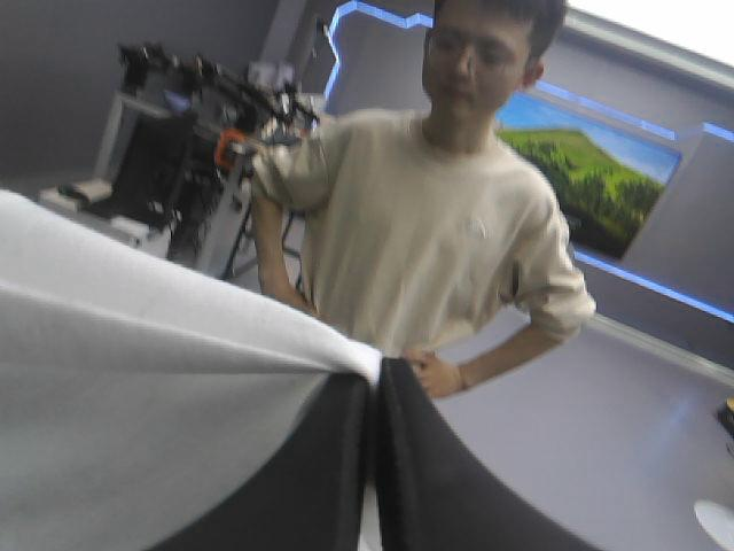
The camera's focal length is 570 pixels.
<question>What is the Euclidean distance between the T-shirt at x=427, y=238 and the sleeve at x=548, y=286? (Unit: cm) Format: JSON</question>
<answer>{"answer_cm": 23.4}</answer>
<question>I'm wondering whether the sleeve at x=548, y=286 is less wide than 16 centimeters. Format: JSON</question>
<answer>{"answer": true}</answer>
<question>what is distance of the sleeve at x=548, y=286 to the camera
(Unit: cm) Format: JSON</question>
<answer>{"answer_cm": 99.4}</answer>
